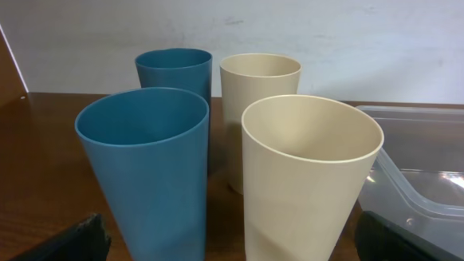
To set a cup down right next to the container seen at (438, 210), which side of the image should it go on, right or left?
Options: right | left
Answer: right
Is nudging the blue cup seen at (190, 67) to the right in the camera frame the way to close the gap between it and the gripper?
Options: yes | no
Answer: yes
